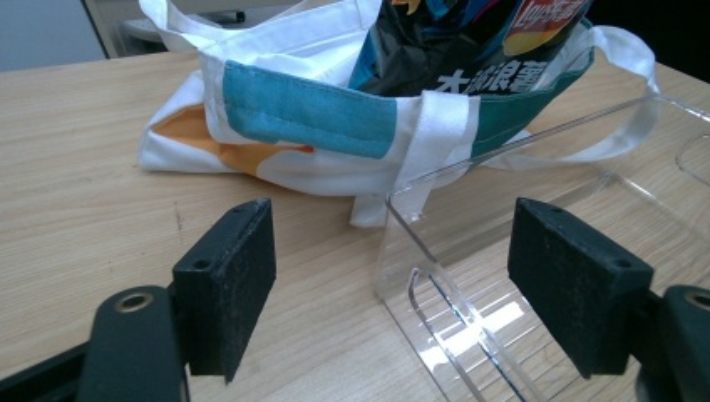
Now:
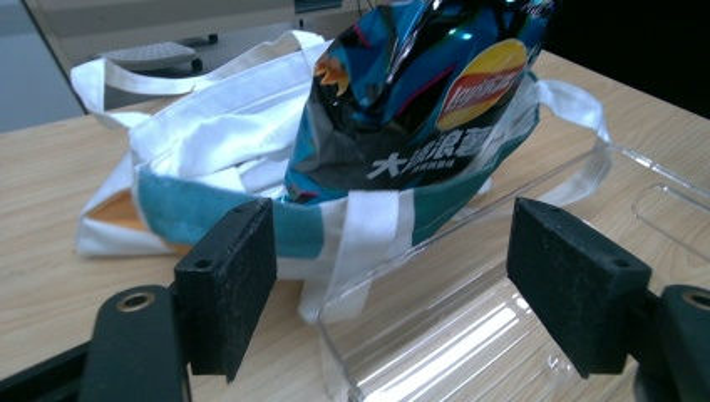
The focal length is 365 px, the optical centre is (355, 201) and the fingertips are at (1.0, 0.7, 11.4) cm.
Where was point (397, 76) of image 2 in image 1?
out of view
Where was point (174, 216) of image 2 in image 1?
[255, 106]
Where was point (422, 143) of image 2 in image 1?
[487, 62]
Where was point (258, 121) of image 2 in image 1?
[308, 64]
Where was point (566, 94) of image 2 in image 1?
[621, 40]
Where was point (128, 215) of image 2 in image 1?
[189, 134]
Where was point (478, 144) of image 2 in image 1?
[532, 81]
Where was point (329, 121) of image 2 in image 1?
[397, 39]
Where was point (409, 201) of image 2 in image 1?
[476, 107]
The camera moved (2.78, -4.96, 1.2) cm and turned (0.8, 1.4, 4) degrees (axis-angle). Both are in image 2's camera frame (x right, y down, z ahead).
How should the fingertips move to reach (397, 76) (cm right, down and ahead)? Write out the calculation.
Same point in image 1: out of view, so can't triangulate
Estimated depth ≈ 16.2 cm
Right of the camera = (x - centre x) × depth / focal length = (397 - 355) × 16.2 / 365 = 1.9 cm
Down from the camera = (y - centre y) × depth / focal length = (76 - 201) × 16.2 / 365 = -5.5 cm
Offset = (right, down, depth) - fingertips = (1.9, -5.5, 16.2) - (1.0, 0.7, 11.4) = (0.9, -6.2, 4.8) cm
Would closing now pinch that exact spot? no
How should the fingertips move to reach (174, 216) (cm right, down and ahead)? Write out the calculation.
Same point in image 1: (255, 106)
Lens distortion: small
Without the rotation = (255, 106) rotated by (-0.8, -1.4, -4) degrees = (239, 118)
Shift in y = 118 - 216 = -98 px
Pixels from centre = 118 - 201 = -83 px
Depth = (focal length × move down - pixels from centre × move ahead) / shift = (365 × (-4.96) - (-83) × 1.2) / (-98) = (-1810.4 - (-99.6)) / (-98) = -1710.8 / (-98) = 17.5 cm
Right of the camera = (x - centre x) × depth / focal length = (174 - 355) × 17.5 / 365 = -8.7 cm
Down from the camera = (y - centre y) × depth / focal length = (216 - 201) × 17.5 / 365 = 0.7 cm
Offset = (right, down, depth) - fingertips = (-8.7, 0.7, 17.5) - (1.0, 0.7, 11.4) = (-9.7, 0.0, 6.1) cm
Would closing now pinch that exact spot? no
